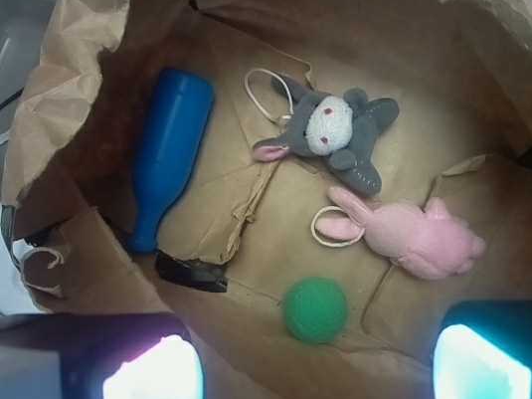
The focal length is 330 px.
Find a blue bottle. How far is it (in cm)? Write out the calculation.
Location: (170, 142)
Opposite edges: (136, 250), (190, 74)
Apparent size = √((190 − 136)² + (250 − 74)²) = 184 px
True size ≈ 11.4 cm
Distance from the camera = focal length × true size ÷ apparent size = 330 × 11.4 ÷ 184 = 20.4 cm
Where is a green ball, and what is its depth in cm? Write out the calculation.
Location: (315, 308)
Opposite edges: (315, 277), (315, 343)
Apparent size = 343 − 277 = 66 px
True size ≈ 4.0 cm
Distance from the camera = focal length × true size ÷ apparent size = 330 × 4.0 ÷ 66 = 20.0 cm
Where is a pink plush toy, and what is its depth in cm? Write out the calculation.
Location: (423, 237)
Opposite edges: (328, 194), (475, 258)
Apparent size = √((475 − 328)² + (258 − 194)²) = 160 px
True size ≈ 9.8 cm
Distance from the camera = focal length × true size ÷ apparent size = 330 × 9.8 ÷ 160 = 20.2 cm
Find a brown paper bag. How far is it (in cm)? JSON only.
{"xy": [90, 34], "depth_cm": 10.1}
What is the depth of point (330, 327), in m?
0.198
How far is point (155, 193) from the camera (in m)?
0.199
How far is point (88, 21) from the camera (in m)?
0.101
